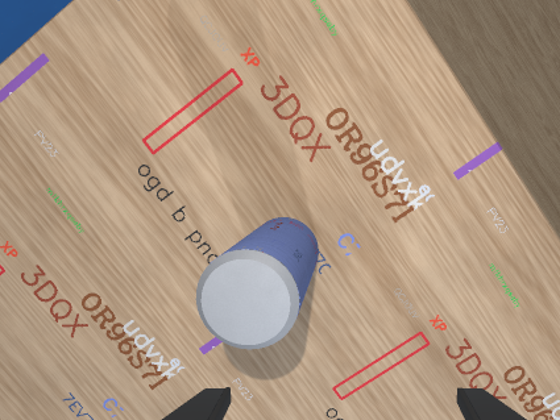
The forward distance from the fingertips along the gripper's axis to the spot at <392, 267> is 22.4 cm.
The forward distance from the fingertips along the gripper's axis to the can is 9.2 cm.
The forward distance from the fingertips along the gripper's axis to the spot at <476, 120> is 22.1 cm.
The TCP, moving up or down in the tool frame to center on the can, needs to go 0.9 cm up.
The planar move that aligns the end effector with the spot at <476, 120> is 9.7 cm to the right and 9.9 cm up.
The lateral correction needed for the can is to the left.
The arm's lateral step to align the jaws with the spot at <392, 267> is 3.8 cm to the right.
